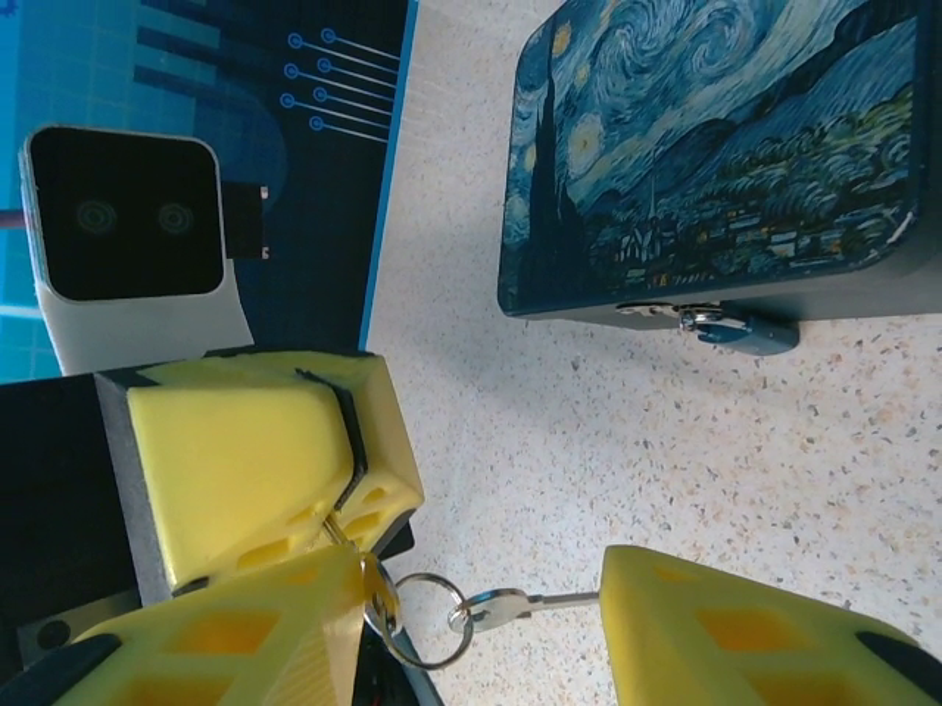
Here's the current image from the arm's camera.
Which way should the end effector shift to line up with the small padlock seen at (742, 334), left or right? The small padlock seen at (742, 334)? right.
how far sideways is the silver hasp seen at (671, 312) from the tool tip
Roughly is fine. Roughly 0.06 m right.
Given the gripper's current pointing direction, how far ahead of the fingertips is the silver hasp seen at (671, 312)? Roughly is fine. Still 0.11 m.
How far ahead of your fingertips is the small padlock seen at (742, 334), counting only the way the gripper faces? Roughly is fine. 0.12 m more.
